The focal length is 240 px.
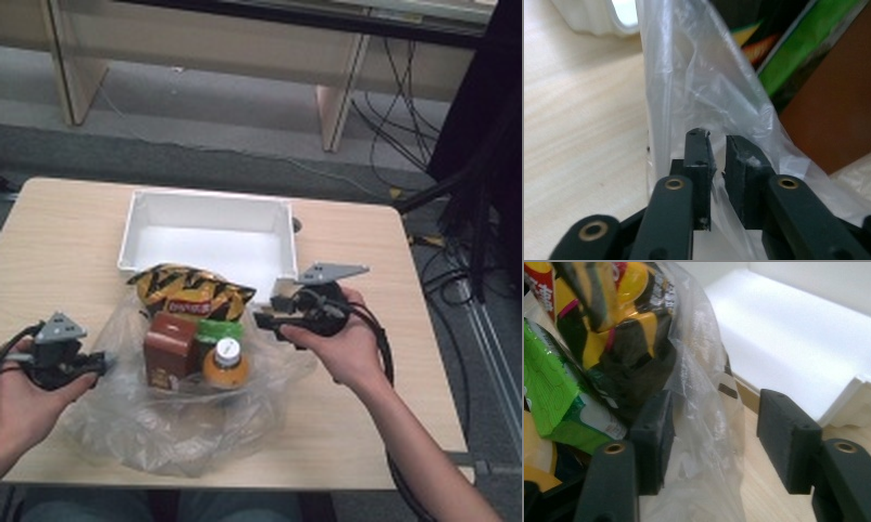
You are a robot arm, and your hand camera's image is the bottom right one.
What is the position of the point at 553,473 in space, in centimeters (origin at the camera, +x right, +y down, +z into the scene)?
(-6.5, 3.7, 10.6)

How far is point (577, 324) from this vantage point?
105 mm

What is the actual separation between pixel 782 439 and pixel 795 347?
0.738 feet

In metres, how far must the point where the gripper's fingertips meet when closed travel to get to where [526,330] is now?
0.103

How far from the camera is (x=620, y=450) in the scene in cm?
6.5

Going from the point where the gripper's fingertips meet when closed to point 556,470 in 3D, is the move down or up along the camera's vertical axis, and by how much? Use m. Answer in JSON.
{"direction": "down", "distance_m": 0.030}

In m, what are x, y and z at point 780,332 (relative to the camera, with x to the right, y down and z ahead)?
(0.103, -0.073, 0.293)

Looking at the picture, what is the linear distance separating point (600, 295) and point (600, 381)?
0.042 m

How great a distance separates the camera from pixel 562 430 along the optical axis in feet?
0.353

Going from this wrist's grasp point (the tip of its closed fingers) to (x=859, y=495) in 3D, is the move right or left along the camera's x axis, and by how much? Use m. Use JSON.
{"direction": "right", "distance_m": 0.027}

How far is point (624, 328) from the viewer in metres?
0.107

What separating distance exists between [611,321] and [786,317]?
0.261m

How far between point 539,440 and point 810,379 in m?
0.244

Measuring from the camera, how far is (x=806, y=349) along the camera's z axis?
27.4 cm

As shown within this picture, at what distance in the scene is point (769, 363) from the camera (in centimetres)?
26.9

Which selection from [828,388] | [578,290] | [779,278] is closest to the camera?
[578,290]

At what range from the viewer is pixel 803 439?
71 millimetres

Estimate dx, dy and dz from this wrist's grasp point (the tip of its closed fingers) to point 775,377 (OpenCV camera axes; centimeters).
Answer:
(7.8, -2.3, 14.5)

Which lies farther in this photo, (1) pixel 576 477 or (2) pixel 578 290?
(2) pixel 578 290

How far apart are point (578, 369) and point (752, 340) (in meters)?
0.220

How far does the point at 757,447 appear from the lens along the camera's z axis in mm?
215

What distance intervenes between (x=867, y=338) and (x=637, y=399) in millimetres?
282

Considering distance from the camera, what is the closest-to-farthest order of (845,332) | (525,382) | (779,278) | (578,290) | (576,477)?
(576,477), (578,290), (525,382), (845,332), (779,278)

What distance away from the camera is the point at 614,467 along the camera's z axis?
58 mm

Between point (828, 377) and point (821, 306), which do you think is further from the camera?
point (821, 306)

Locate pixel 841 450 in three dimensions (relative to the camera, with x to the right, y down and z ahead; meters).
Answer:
(0.040, 0.016, 0.066)

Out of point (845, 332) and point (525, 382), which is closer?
point (525, 382)
